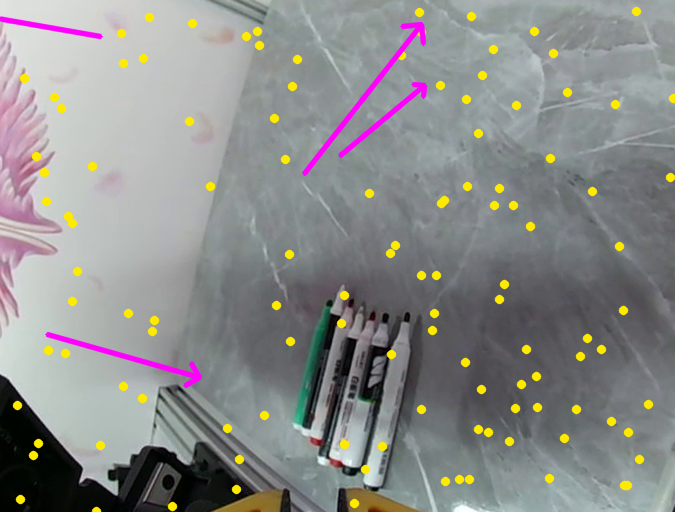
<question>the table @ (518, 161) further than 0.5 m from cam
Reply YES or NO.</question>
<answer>NO</answer>
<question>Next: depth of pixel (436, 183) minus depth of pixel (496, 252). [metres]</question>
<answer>approx. 0.058 m</answer>
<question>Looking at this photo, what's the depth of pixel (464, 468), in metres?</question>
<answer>approx. 0.274 m</answer>
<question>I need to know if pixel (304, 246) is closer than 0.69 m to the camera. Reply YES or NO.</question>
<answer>YES</answer>
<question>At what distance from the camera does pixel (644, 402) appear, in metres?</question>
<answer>approx. 0.194 m</answer>
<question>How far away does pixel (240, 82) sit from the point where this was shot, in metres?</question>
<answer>approx. 0.808 m</answer>
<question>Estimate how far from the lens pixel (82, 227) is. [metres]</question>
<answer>approx. 0.663 m</answer>
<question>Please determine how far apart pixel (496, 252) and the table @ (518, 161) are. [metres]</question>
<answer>approx. 0.066 m</answer>
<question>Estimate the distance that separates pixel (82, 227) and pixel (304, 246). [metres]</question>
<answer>approx. 0.416 m</answer>
